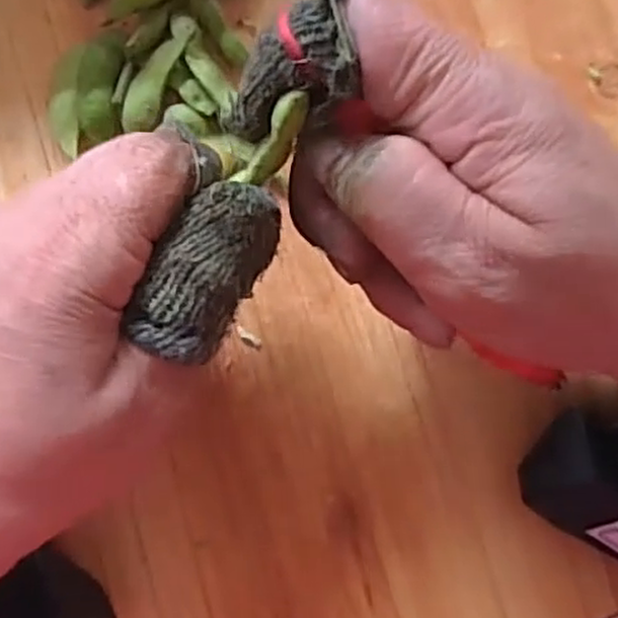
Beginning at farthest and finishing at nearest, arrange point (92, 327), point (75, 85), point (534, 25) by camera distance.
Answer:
point (534, 25)
point (75, 85)
point (92, 327)

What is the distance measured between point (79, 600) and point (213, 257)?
113 millimetres

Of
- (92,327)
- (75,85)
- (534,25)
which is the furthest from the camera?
(534,25)

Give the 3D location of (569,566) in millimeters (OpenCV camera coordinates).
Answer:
(86, 85, 271)

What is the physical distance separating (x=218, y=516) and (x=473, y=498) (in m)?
0.085

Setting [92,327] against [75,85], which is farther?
[75,85]

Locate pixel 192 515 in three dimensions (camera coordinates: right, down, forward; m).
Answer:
(-0.038, 0.065, 0.252)

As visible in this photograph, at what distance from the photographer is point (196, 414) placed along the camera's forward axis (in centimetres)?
25.2

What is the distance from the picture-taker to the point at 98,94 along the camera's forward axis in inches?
9.57

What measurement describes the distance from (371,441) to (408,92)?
5.18 inches

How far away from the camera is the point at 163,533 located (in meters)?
0.250

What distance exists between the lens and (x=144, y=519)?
25.0cm

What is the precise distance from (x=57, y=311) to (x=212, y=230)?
41 mm

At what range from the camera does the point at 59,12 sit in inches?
9.82

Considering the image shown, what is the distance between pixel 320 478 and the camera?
25.8 centimetres

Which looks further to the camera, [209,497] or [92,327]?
[209,497]

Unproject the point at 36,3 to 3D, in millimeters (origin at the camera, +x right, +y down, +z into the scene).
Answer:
(-94, -105, 248)

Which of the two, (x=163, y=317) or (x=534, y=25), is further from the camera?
(x=534, y=25)

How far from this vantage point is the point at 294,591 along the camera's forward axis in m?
0.256

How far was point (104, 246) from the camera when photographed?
172 millimetres

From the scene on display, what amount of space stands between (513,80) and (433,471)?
142 millimetres

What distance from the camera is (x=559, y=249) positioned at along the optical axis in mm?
165

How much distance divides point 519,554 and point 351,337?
90mm
